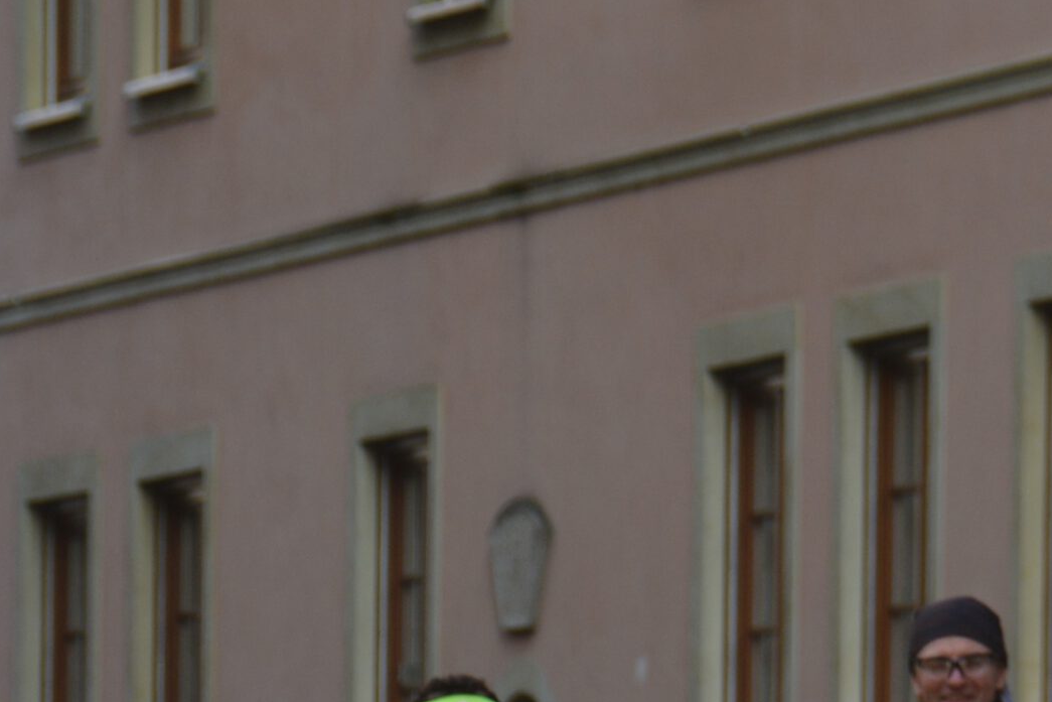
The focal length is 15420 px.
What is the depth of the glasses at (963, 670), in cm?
2830.0
